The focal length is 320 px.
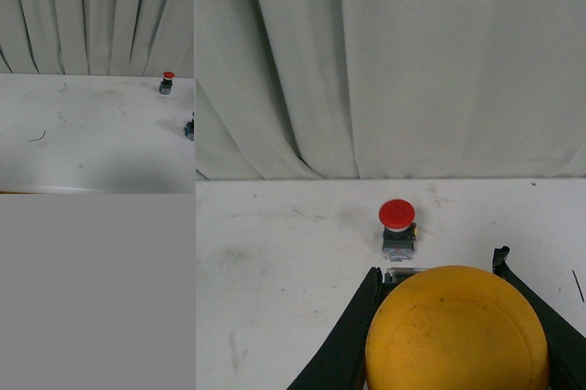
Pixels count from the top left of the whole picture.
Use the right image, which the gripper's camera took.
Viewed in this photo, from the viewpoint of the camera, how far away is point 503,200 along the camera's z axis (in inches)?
17.52

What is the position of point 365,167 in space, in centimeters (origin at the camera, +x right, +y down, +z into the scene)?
(-3.4, -3.7, 44.5)

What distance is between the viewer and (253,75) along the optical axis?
12.41 inches

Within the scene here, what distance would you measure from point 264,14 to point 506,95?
0.782ft

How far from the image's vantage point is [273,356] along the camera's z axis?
0.33 m

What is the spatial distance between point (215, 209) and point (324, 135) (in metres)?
0.20

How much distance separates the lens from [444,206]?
44.3cm

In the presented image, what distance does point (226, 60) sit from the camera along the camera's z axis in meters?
0.30

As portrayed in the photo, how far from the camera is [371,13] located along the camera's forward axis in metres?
0.27

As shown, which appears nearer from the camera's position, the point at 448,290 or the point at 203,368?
the point at 448,290

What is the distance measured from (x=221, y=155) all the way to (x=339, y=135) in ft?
0.56

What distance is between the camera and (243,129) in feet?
1.24

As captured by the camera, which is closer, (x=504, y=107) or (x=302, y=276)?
(x=504, y=107)

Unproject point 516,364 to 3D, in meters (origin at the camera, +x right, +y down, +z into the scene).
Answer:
(0.024, 0.032, 0.060)

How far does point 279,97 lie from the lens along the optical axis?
1.151 feet

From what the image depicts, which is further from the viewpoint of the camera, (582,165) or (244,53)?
(582,165)

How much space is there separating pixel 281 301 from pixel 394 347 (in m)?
0.34

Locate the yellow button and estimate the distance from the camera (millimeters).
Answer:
(457,333), 60 millimeters
